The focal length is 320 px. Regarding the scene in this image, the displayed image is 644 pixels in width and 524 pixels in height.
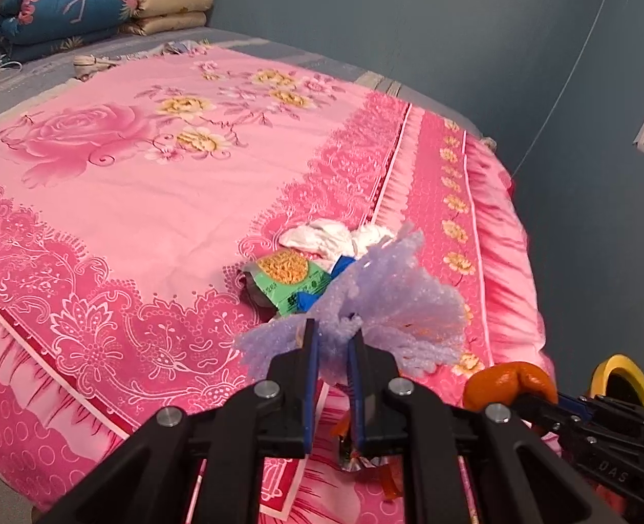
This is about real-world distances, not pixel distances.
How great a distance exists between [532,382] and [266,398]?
18.5cm

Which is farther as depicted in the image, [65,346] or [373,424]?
[65,346]

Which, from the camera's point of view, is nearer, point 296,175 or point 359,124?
point 296,175

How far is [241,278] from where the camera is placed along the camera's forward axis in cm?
30.8

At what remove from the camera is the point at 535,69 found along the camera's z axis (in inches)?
44.23

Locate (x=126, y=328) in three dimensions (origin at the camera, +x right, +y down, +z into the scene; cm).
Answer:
(-16.9, 5.9, 23.0)

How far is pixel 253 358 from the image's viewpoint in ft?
0.45

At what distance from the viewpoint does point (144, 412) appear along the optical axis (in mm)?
187

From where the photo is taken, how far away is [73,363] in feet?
0.60

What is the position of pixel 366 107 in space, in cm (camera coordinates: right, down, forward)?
(12.5, -43.2, 80.4)

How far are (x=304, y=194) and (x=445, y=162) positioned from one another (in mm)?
454

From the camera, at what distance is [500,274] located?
0.45 meters

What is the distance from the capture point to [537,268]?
1007 mm

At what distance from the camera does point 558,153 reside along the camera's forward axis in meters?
1.09

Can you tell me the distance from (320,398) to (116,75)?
0.85 meters

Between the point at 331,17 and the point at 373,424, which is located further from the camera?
the point at 331,17

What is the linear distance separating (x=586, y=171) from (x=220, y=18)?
214.8cm

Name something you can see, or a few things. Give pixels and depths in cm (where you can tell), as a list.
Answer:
- yellow-rimmed bin (629, 381)
- purple foam net (391, 307)
- pink bedspread (135, 209): 32.8 cm
